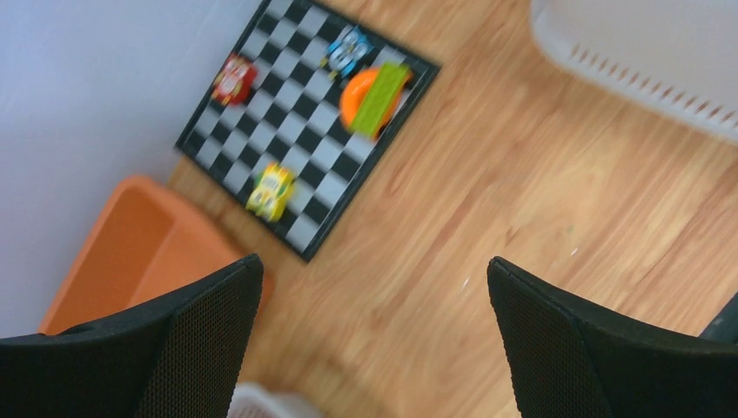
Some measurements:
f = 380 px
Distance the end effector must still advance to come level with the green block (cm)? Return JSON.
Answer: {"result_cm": 33.4}
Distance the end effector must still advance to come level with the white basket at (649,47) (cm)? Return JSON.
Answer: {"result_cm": 27.6}
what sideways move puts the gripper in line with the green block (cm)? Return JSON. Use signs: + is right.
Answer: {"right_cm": 0.7}
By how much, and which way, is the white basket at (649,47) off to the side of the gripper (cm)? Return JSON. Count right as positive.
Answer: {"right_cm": 26.1}
